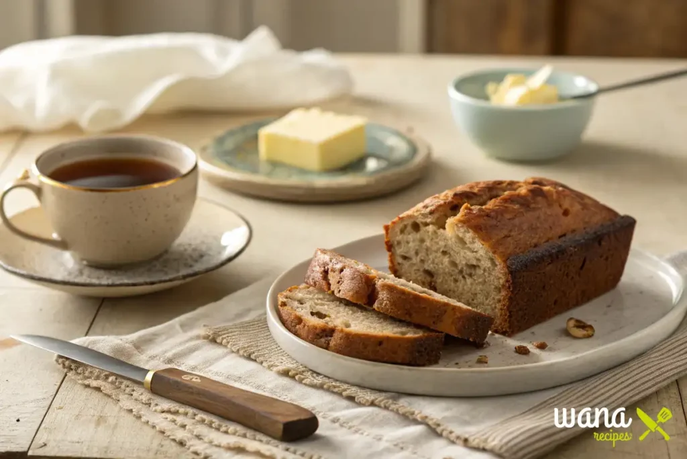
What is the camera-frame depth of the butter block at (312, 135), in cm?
125.7
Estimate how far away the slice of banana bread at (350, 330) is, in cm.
96.5
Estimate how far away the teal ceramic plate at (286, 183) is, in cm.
123.8
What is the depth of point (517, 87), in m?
1.277
